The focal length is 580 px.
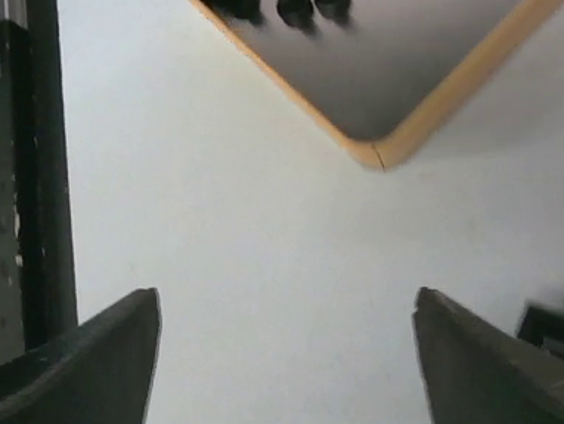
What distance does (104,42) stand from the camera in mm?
400

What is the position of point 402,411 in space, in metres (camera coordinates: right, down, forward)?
(0.067, 0.111, 0.316)

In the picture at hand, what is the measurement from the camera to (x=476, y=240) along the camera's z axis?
316 millimetres

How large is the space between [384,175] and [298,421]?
0.15 m

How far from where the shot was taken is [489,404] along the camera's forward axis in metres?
0.10

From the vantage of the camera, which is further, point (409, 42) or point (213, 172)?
point (213, 172)

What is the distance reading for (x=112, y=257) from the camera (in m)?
0.38

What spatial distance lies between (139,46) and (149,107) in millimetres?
43

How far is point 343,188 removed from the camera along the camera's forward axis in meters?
0.34

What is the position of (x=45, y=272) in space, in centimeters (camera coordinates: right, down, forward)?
(-16.5, 4.2, 40.2)

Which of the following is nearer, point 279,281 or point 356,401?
point 356,401

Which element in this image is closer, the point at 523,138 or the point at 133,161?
the point at 523,138

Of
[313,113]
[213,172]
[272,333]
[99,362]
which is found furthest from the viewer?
[213,172]

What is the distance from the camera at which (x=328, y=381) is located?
33.0 centimetres

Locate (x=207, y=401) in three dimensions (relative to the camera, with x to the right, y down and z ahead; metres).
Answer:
(-0.046, 0.116, 0.350)

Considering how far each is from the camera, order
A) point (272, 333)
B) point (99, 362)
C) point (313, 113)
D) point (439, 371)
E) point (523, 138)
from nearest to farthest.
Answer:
point (99, 362) → point (439, 371) → point (313, 113) → point (523, 138) → point (272, 333)

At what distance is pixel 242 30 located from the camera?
364 millimetres

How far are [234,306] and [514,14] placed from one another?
21.9cm

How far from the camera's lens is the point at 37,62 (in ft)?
1.38

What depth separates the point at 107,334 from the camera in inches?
4.32

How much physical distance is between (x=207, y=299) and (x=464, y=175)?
169 millimetres

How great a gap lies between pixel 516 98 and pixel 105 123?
0.26 metres

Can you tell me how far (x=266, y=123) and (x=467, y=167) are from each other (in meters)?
0.12
